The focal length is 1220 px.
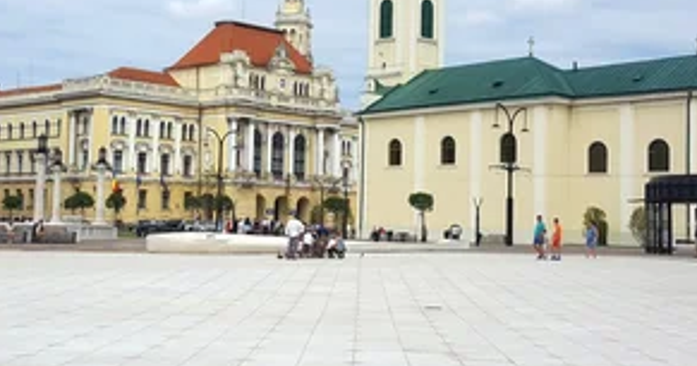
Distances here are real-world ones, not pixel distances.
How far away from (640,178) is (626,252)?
15.9m

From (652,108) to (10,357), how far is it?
6996 centimetres

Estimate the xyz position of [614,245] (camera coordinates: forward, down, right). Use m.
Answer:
(79.91, 4.03, 17.29)

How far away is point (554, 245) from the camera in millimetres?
50441

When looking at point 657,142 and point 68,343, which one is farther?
point 657,142

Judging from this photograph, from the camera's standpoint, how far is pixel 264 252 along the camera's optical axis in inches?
1992

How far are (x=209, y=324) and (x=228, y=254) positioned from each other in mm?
29212

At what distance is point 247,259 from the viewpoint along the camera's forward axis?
146 feet

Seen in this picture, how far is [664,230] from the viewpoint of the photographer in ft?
201

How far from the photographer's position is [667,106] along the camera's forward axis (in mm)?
78821

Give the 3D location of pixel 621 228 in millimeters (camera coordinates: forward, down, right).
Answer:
(80222, 2951, 17846)

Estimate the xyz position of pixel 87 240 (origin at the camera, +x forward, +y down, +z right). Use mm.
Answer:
(65483, 3055, -13950)

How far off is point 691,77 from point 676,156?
5173mm

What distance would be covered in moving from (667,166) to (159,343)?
6678cm

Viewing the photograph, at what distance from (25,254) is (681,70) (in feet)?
160

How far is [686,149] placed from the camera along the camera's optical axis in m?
77.4

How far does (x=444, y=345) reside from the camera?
55.0 feet

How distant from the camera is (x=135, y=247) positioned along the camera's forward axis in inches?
2235

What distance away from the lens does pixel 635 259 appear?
53450 mm
